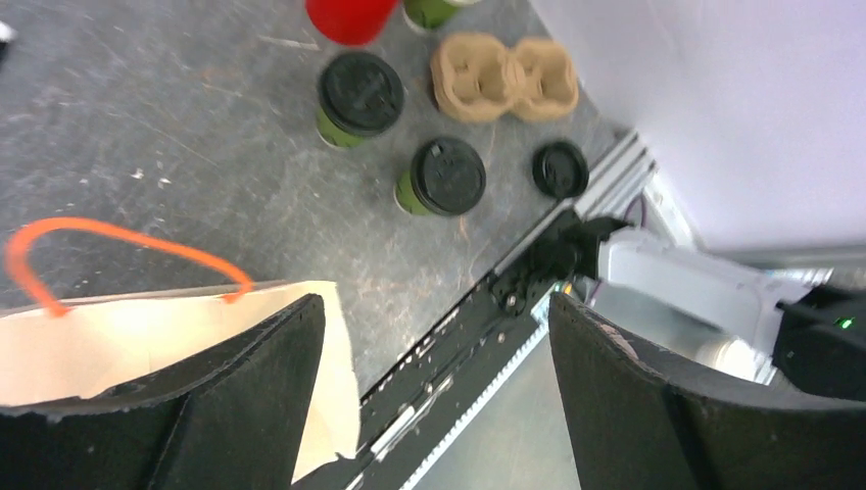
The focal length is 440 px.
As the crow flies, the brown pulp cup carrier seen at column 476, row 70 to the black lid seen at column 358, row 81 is twenty-two centimetres.
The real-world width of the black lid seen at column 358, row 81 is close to eight centimetres.
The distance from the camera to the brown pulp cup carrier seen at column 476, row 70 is sixty-one centimetres.
